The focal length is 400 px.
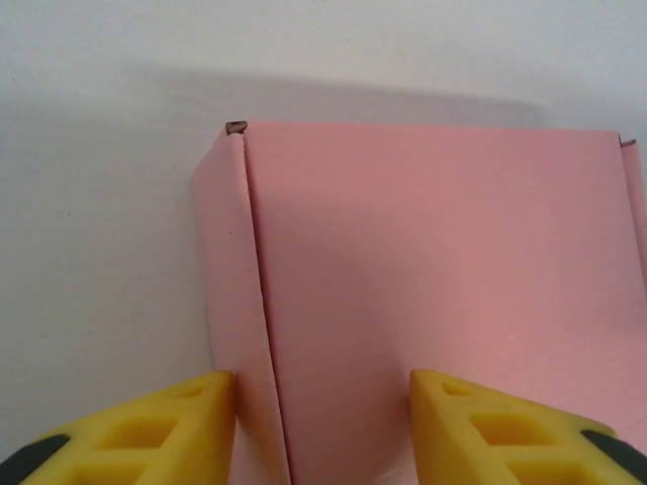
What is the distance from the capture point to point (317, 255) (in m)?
0.084

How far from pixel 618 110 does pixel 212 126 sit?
230 millimetres

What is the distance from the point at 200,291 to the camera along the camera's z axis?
11.3 cm

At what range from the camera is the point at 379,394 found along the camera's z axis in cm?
8.7

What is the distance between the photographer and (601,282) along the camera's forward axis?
0.126m

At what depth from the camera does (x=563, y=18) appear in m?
0.203

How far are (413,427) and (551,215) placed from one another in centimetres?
7.5

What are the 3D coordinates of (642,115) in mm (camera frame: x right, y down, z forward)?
(192, -75, 234)

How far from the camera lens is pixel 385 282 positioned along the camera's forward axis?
0.091 meters

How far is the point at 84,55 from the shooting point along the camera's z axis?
4.05 inches

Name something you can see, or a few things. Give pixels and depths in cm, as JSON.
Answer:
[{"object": "box", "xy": [435, 262], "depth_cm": 9.8}]

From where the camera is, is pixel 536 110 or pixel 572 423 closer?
pixel 572 423

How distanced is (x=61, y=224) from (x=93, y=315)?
0.024 meters

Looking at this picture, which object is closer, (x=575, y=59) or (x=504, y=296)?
(x=504, y=296)

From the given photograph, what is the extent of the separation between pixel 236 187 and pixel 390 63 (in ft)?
0.331

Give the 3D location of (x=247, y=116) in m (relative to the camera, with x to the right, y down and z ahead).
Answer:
(-0.022, -0.039, 0.122)

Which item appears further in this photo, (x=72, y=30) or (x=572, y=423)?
(x=72, y=30)

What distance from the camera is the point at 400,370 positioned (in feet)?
0.296
